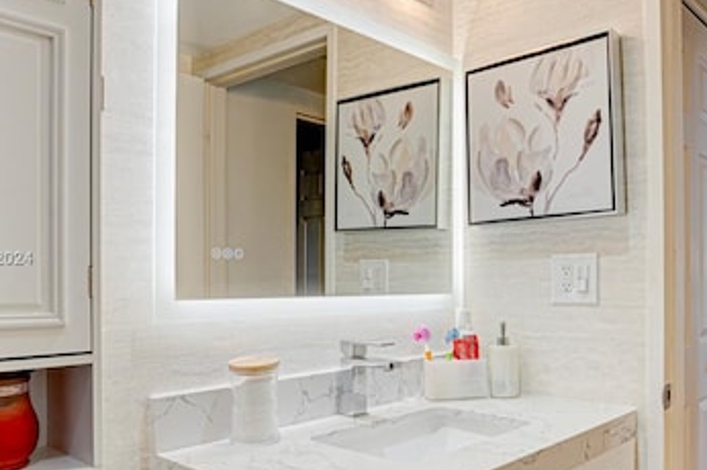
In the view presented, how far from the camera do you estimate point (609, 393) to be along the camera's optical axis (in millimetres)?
1648

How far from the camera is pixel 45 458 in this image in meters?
1.12

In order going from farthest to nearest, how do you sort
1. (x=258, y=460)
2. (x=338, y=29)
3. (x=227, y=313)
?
(x=338, y=29), (x=227, y=313), (x=258, y=460)

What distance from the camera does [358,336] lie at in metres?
1.74

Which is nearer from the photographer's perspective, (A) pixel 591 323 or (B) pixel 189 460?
(B) pixel 189 460

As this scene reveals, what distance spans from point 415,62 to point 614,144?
26.0 inches

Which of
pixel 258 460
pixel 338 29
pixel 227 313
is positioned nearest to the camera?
pixel 258 460

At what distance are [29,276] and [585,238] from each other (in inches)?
52.1

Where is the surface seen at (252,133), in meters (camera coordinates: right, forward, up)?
(-0.23, 1.59, 0.24)

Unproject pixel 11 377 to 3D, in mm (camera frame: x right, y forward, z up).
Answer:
(-532, 1079, -225)

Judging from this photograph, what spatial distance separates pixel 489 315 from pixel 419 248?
0.30 m

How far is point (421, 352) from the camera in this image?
6.22 feet

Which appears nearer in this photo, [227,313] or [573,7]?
[227,313]

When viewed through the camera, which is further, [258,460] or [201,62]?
[201,62]

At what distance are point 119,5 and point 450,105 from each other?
106cm

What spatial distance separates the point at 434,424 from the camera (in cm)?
167

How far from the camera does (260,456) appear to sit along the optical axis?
127 cm

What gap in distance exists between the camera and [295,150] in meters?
1.68

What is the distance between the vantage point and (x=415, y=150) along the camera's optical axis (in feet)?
6.43

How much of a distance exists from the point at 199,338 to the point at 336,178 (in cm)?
59

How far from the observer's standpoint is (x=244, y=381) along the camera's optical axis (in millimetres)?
1369

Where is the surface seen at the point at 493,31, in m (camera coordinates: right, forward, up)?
(0.44, 1.99, 0.63)

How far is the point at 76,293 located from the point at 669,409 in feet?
4.53
